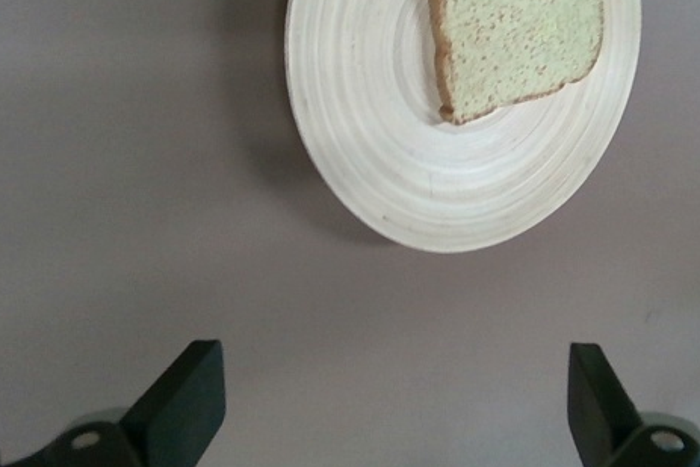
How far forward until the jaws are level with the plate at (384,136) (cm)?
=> 25.5
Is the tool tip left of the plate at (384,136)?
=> No.
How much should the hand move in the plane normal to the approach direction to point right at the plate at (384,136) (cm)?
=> 2.4 left / 5.4 up
